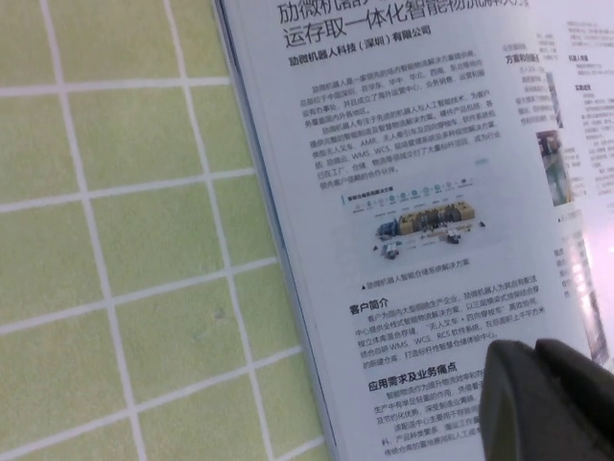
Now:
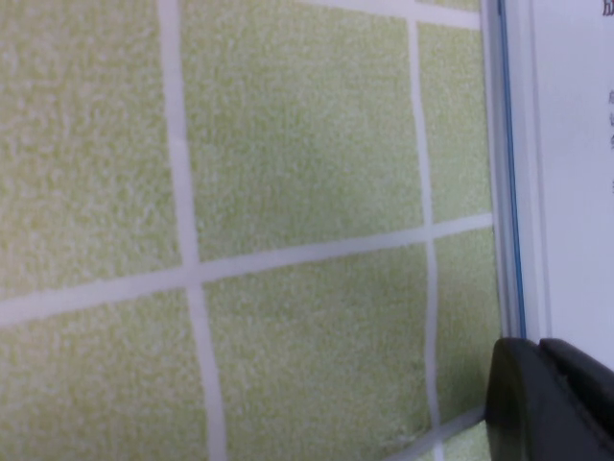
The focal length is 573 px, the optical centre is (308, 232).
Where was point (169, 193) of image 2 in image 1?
[71, 167]
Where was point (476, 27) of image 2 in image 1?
[228, 83]
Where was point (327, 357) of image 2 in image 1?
[155, 232]
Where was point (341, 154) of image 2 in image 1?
[152, 146]
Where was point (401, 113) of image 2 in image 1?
[185, 126]
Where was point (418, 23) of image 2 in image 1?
[190, 87]
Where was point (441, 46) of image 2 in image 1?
[206, 94]
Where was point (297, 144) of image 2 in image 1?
[129, 144]
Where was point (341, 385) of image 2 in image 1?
[165, 245]
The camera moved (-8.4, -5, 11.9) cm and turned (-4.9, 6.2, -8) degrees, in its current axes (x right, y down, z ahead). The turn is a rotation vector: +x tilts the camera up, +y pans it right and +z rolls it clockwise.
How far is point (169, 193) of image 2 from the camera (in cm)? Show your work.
In image 1: (71, 167)
Lens distortion: small
With the camera's turn undone = (71, 167) rotated by (4.9, -6.2, 8) degrees = (6, 73)
Disparity in x = 6 - 169 = -163 px
Pixels from centre = 6 - 308 = -302 px
Depth = (focal length * move right - pixels from centre * move ahead) / disparity = (573 * (-8.4) - (-302) * 11.9) / (-163) = (-4813.2 - (-3593.8)) / (-163) = -1219.4 / (-163) = 7.5 cm
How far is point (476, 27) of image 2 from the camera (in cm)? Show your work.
In image 1: (228, 83)
Lens distortion: small
With the camera's turn undone = (228, 83) rotated by (4.9, -6.2, 8) degrees = (187, 11)
Disparity in x = 187 - 476 = -289 px
Pixels from centre = 187 - 308 = -121 px
Depth = (focal length * move right - pixels from centre * move ahead) / disparity = (573 * (-8.4) - (-121) * 11.9) / (-289) = (-4813.2 - (-1439.9)) / (-289) = -3373.3 / (-289) = 11.7 cm
